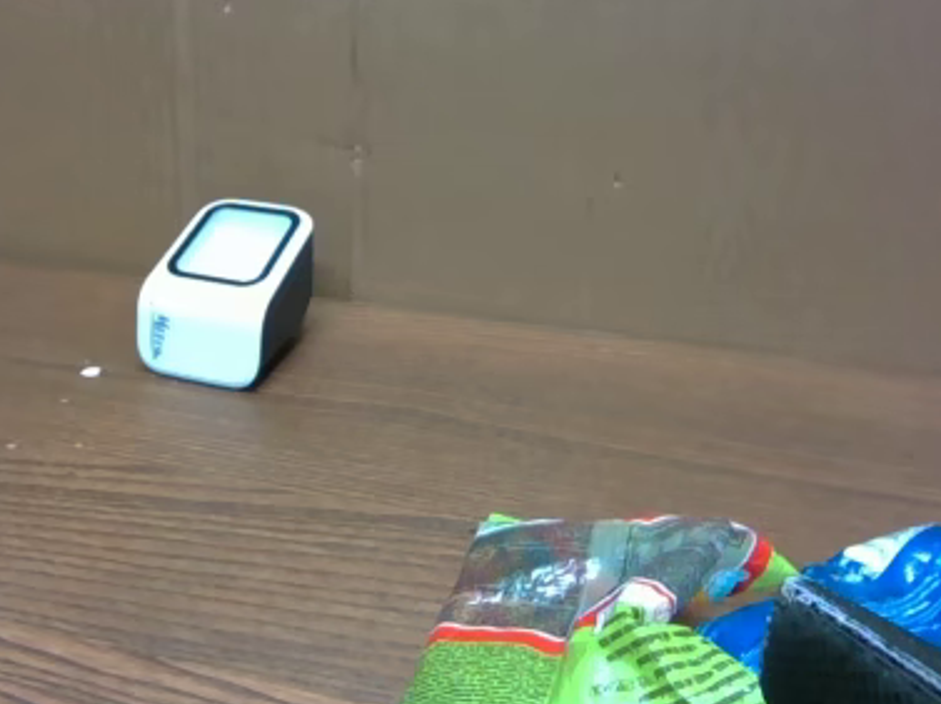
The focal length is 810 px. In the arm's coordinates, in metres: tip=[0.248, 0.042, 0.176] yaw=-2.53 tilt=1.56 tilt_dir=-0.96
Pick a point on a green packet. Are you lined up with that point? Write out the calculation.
Green packet: pixel (565, 685)
Where the gripper would land, going straight down: below the image
Gap right in the image ≈ 0.067 m
Gap up in the image ≈ 0.111 m
Image right, in the arm's axes = (cos(yaw), sin(yaw)) = (cos(-2.53), sin(-2.53)) = (-0.819, -0.574)
Image up, in the arm's axes = (-sin(yaw), cos(yaw)) = (0.574, -0.819)
Move = gap right × image right + gap up × image up = 0.067 × (-0.819, -0.574) + 0.111 × (0.574, -0.819) = (0.009, -0.129) m
New position = tip + move = (0.248, 0.042) + (0.009, -0.129) = (0.257, -0.087) m
Distance to move = √(0.009² + (-0.129)²) = 0.129 m
Lined up (within 0.02 m)? 0.129 ≥ 0.02, so no
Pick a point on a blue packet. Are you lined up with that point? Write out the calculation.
Blue packet: pixel (932, 575)
Where the gripper would land, going straight down: below the image
Gap right in the image ≈ 0.214 m
Gap up in the image ≈ 0.162 m
Image right, in the arm's axes = (cos(yaw), sin(yaw)) = (cos(-2.53), sin(-2.53)) = (-0.819, -0.574)
Image up, in the arm's axes = (-sin(yaw), cos(yaw)) = (0.574, -0.819)
Move = gap right × image right + gap up × image up = 0.214 × (-0.819, -0.574) + 0.162 × (0.574, -0.819) = (-0.082, -0.256) m
New position = tip + move = (0.248, 0.042) + (-0.082, -0.256) = (0.166, -0.214) m
Distance to move = √((-0.082)² + (-0.256)²) = 0.269 m
Lined up (within 0.02 m)? 0.269 ≥ 0.02, so no
